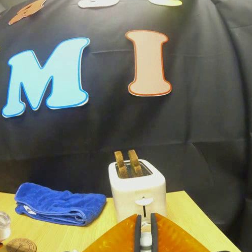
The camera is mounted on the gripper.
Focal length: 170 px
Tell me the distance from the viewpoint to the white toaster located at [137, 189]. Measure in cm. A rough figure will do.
31

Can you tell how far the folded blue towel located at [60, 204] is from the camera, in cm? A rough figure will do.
44

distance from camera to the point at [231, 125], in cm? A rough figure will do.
49

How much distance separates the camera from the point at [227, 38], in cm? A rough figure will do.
49

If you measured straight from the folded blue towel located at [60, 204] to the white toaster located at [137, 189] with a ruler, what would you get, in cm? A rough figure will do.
31

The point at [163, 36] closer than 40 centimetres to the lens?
no

